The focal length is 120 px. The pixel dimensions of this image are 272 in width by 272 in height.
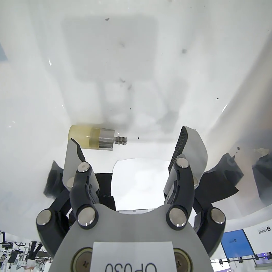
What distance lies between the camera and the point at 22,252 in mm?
2883

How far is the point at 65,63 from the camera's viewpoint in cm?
9.2

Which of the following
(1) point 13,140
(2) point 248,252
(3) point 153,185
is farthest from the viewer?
(2) point 248,252

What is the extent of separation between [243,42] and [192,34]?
42 millimetres

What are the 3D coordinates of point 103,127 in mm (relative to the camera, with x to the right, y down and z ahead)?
(-37, -8, 137)

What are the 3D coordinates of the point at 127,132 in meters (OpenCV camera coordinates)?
(-0.013, -0.003, 0.143)

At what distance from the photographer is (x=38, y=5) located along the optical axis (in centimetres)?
6.8

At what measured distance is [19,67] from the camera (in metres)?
0.09

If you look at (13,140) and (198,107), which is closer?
(198,107)

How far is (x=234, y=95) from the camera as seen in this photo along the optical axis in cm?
11.4

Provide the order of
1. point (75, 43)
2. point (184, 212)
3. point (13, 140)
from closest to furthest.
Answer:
point (184, 212), point (75, 43), point (13, 140)

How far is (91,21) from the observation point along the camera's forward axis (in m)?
0.08

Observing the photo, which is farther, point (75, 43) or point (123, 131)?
point (123, 131)

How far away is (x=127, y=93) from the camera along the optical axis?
0.365ft

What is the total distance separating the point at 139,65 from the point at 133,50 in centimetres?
1.1

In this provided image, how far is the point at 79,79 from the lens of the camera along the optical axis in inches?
3.98

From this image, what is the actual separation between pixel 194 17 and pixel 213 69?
0.04 meters

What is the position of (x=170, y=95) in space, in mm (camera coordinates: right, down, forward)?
(30, -37, 113)

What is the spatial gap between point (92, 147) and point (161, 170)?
0.12 meters

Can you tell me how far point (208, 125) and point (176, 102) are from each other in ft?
0.18

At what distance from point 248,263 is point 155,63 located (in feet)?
17.32

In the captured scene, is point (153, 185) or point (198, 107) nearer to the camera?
point (198, 107)

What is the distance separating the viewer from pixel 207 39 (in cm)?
8.3
